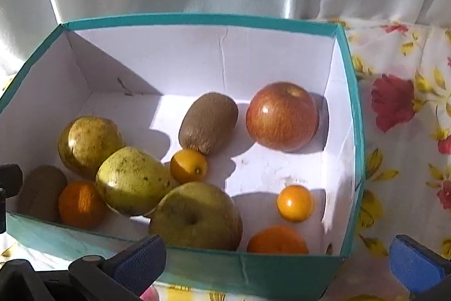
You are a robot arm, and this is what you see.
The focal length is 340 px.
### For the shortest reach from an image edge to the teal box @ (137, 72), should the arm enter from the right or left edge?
left

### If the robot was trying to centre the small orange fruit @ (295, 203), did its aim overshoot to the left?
yes

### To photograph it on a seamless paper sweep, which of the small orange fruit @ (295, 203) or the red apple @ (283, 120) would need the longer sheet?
the red apple

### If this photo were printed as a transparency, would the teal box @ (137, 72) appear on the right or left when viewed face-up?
left

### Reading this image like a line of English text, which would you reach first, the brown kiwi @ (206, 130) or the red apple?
the brown kiwi

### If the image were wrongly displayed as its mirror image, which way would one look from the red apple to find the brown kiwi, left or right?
right

